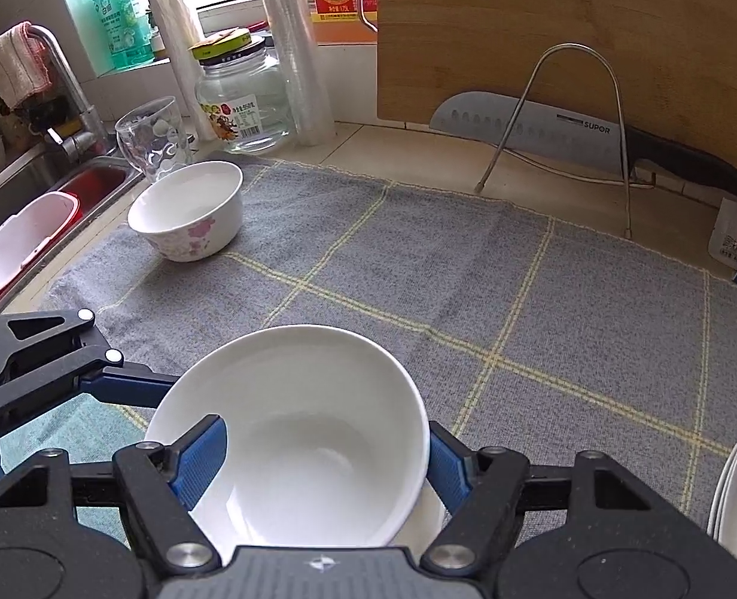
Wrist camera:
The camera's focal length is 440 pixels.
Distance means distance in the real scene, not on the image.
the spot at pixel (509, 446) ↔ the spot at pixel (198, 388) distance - 6.7 inches
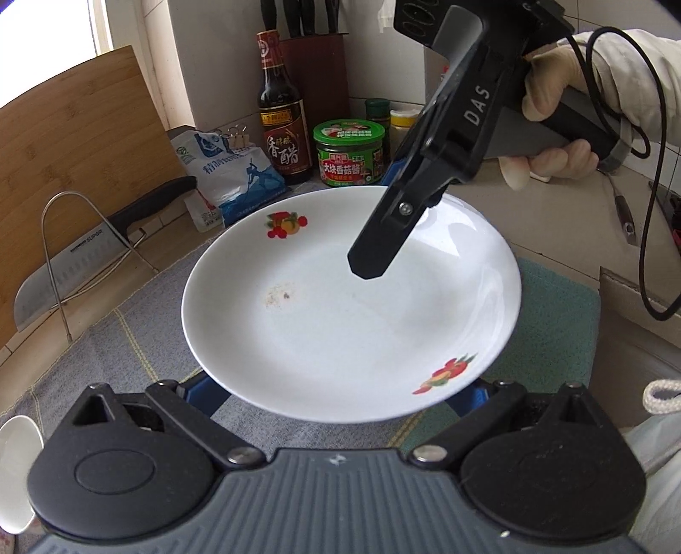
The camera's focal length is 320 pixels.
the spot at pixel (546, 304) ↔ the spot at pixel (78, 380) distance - 18.4 inches
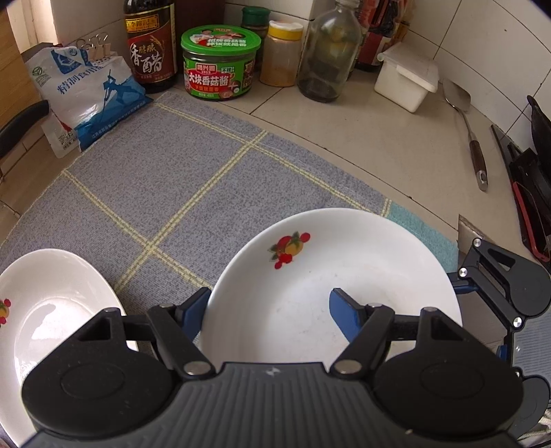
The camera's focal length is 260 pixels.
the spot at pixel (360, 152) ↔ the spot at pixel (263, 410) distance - 11.8 inches
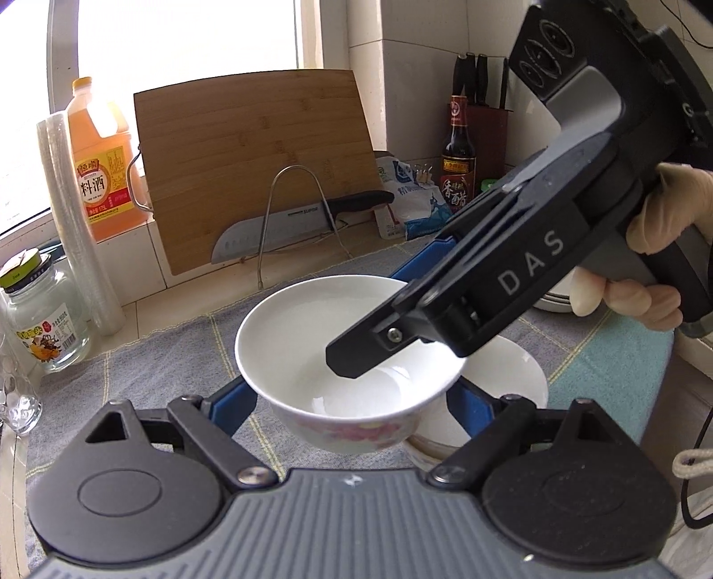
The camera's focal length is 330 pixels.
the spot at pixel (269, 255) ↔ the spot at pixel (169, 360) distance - 9.9 inches
